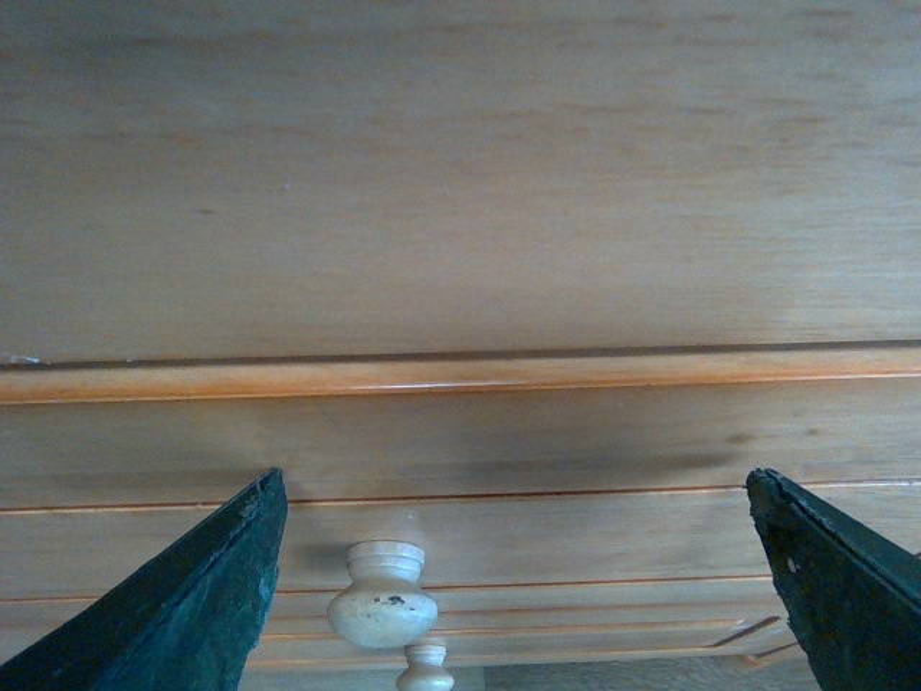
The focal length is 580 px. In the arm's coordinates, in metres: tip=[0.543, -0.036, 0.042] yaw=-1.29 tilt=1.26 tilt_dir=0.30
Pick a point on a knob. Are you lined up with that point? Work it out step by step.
Knob: pixel (382, 592)
Where the gripper would land if it went straight down: (506, 480)
Offset right in the picture ~ -0.027 m
Offset up in the picture ~ -0.008 m
Picture right, in the arm's axes = (cos(yaw), sin(yaw)) = (cos(-1.29), sin(-1.29)) = (0.277, -0.961)
Picture up, in the arm's axes = (-sin(yaw), cos(yaw)) = (0.961, 0.277)
Move = offset right * picture right + offset up * picture up = -0.027 * (0.277, -0.961) + (-0.008) * (0.961, 0.277) = (-0.015, 0.024) m
Target = tip + move = (0.543, -0.036) + (-0.015, 0.024) = (0.528, -0.012) m
Distance to move = sqrt((-0.015)**2 + 0.024**2) = 0.028 m
Lined up (within 0.02 m)? 0.028 >= 0.02, so no
